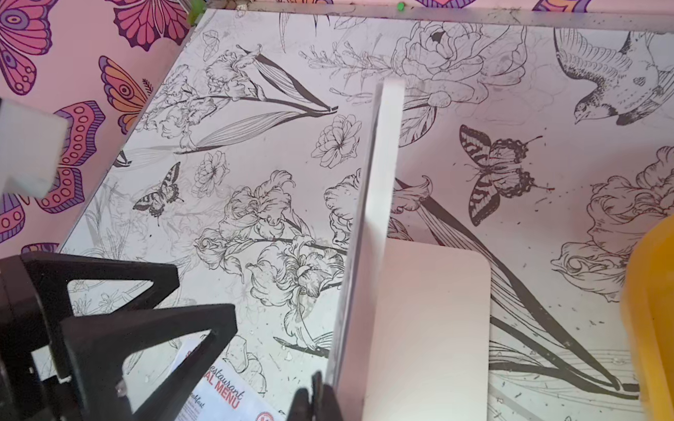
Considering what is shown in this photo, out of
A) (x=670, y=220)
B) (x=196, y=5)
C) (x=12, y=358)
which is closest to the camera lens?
(x=12, y=358)

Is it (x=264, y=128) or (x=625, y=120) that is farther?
(x=264, y=128)

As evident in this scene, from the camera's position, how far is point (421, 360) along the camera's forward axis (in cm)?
28.5

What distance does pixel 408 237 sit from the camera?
332 mm

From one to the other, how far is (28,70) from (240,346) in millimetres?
486

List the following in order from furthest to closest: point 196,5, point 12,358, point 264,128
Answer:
point 196,5
point 264,128
point 12,358

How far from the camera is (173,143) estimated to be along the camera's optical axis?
19.47 inches

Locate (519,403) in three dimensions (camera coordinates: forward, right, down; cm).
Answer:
(26.1, 13.0, 13.0)

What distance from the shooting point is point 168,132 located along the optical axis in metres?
0.51

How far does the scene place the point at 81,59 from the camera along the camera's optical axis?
1.711ft

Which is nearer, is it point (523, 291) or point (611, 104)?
point (523, 291)

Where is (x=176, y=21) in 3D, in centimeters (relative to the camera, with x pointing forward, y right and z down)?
(63.8, -30.6, -33.4)

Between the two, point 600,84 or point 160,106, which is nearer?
point 600,84

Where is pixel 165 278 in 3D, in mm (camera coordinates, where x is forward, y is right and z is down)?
(214, -110, 41)

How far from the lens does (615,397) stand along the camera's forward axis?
24.7cm

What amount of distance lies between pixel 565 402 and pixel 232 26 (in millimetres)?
595

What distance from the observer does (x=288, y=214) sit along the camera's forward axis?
15.14 inches

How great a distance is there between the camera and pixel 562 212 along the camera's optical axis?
11.74 inches

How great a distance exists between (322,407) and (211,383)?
30.8 cm

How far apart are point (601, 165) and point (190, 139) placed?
470 mm

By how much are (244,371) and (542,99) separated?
0.37m

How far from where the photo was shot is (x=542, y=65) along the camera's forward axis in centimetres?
35.1

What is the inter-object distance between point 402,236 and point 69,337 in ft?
0.89
